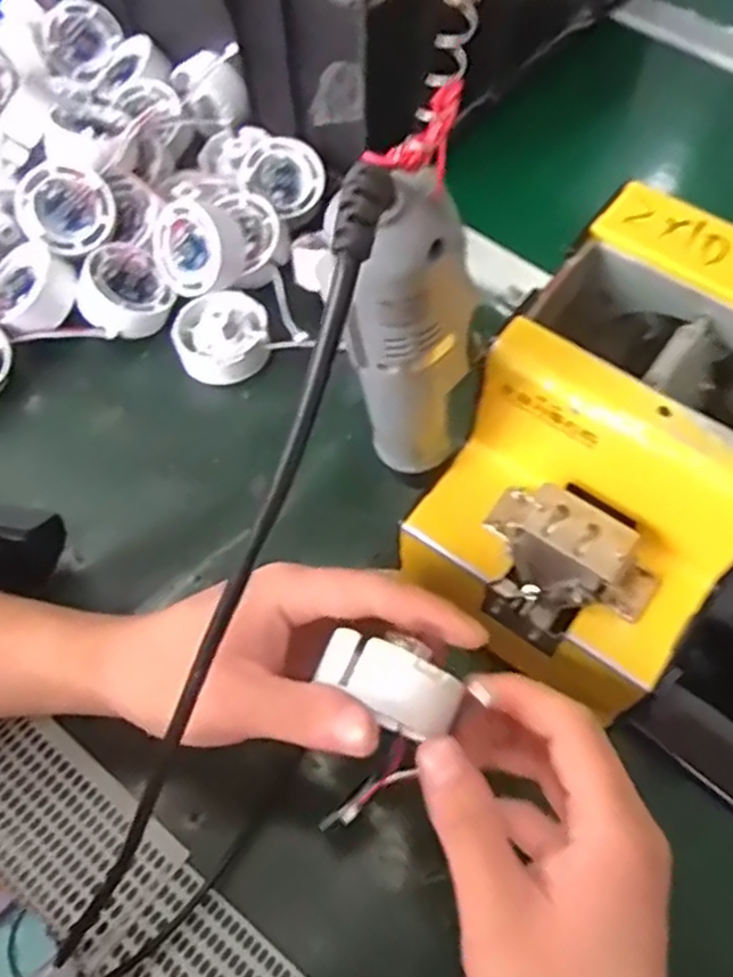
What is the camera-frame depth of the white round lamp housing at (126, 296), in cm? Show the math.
Edges: (76, 294), (176, 294)
Physical size across the view ≈ 6.2 cm
Size in the image = 176 − 76 = 100 px
Focal length ≈ 790 px
Distance from the camera = focal length × physical size ÷ size in the image = 790 × 6.2 ÷ 100 = 49.0 cm
